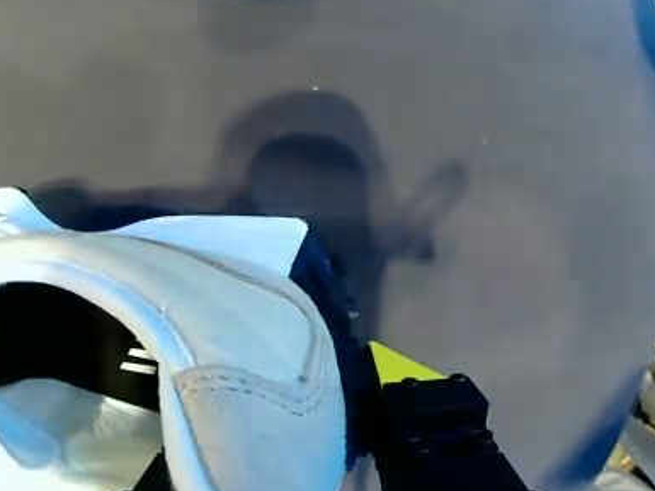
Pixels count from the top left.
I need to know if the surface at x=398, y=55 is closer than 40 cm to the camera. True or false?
true
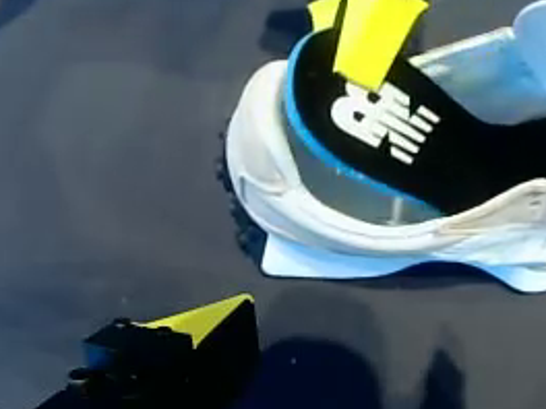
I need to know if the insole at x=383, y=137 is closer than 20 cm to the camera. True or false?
true
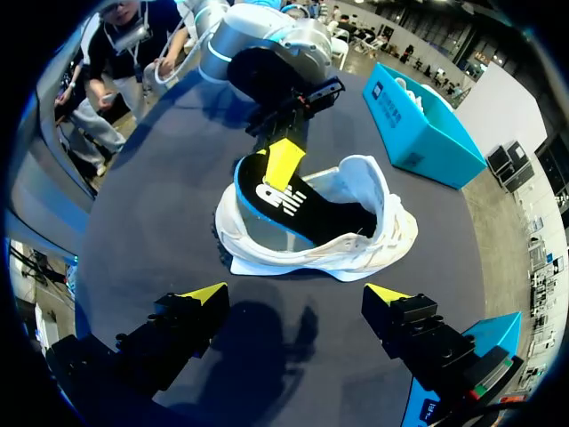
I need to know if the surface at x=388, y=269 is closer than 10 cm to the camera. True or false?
false
